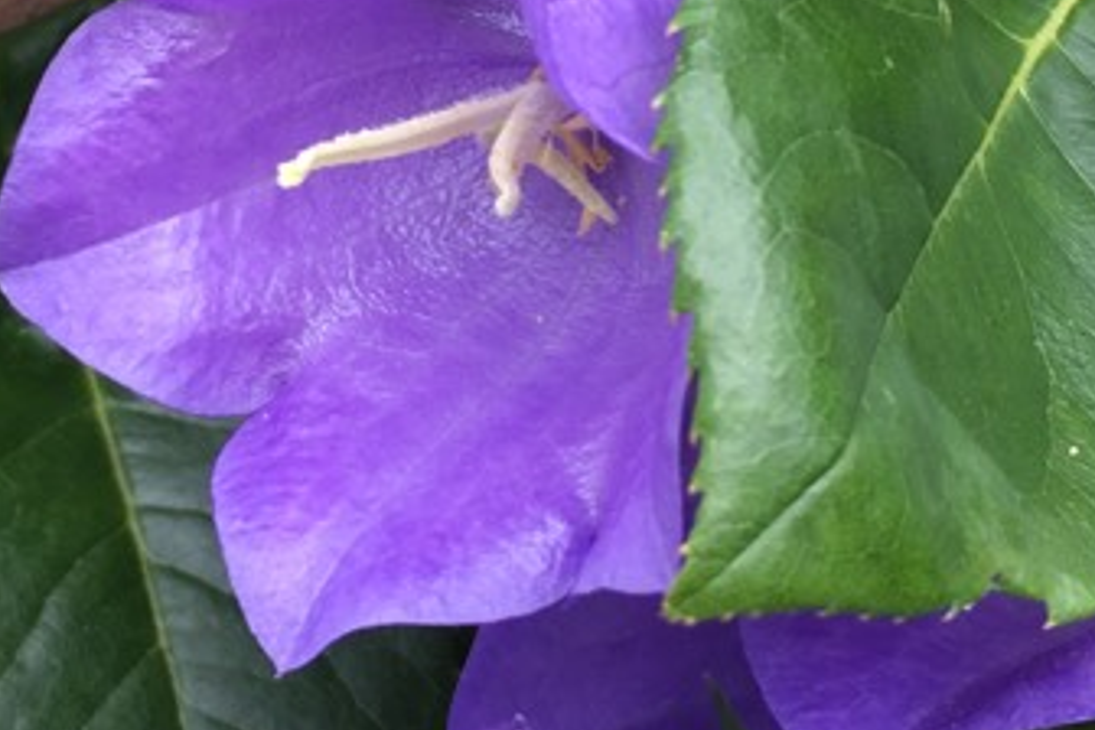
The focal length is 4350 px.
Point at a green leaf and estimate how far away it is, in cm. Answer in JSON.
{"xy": [1011, 206], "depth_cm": 36.2}
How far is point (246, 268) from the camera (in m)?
0.394
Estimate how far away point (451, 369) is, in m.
0.390
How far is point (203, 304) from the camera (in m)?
0.392
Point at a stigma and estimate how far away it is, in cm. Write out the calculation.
Position in the image: (503, 138)
Edges: (285, 158), (607, 151)
Apparent size = √((607 − 285)² + (158 − 151)²) = 322 px
Physical size ≈ 2.9 cm
Distance = focal length × physical size ÷ apparent size = 4350 × 2.9 ÷ 322 = 39.2 cm
